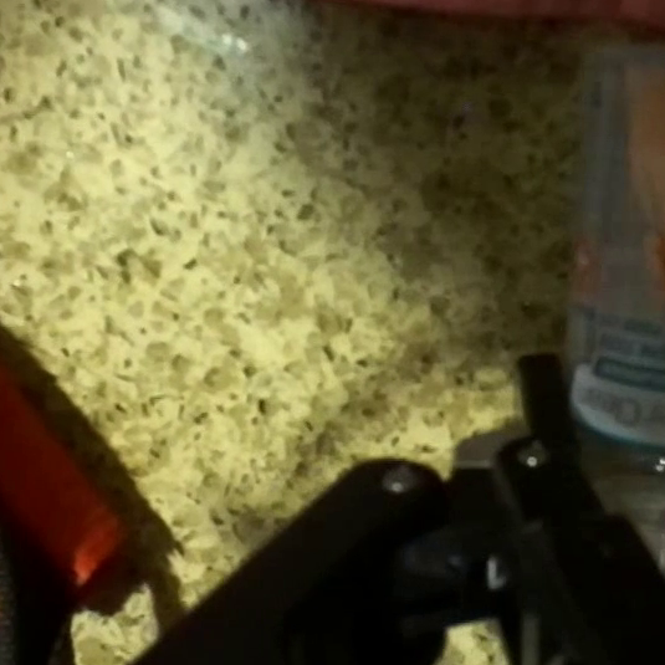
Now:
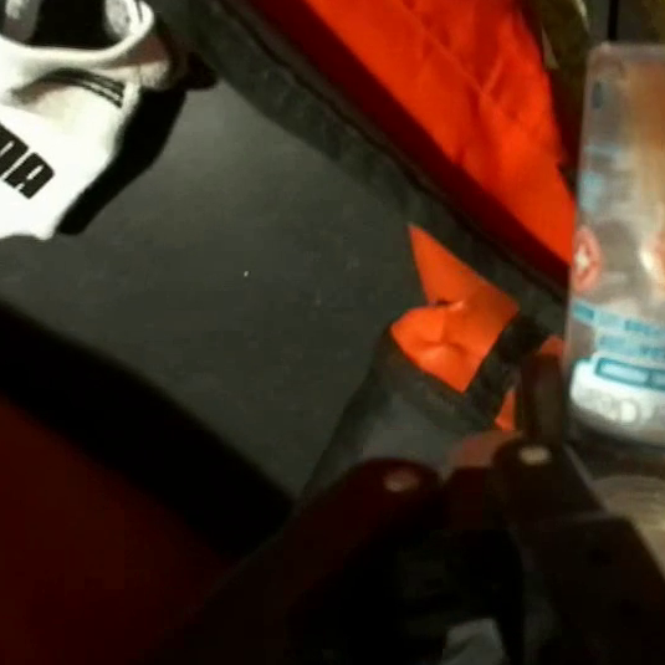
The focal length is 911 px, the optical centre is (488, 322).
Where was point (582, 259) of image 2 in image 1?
moved
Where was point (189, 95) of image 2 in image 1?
out of view
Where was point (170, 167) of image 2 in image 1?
out of view
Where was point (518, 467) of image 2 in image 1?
on the gripper
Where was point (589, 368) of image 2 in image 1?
moved
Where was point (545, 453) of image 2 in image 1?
on the gripper
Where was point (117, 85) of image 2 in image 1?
out of view
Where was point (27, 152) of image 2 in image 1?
out of view
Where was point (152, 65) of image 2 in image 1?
out of view
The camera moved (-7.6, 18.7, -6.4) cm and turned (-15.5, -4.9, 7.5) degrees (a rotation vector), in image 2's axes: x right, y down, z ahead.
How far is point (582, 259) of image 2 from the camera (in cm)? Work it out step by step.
Same point in image 1: it moved, so can't triangulate
Depth ≈ 14.1 cm
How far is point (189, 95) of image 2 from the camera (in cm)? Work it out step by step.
Same point in image 1: out of view, so can't triangulate
Depth ≈ 33.5 cm
